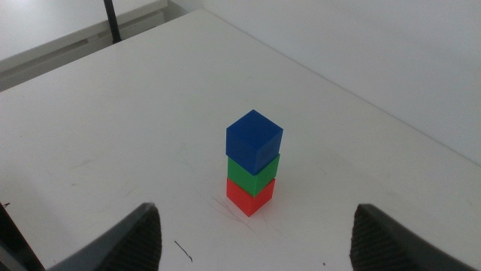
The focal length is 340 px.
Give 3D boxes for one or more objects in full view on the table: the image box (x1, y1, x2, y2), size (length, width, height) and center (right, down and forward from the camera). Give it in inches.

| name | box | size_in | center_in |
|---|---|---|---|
| red cube | [226, 178, 275, 217] | [2.6, 1.4, 1.9] | [0.6, 3.7, 19.5] |

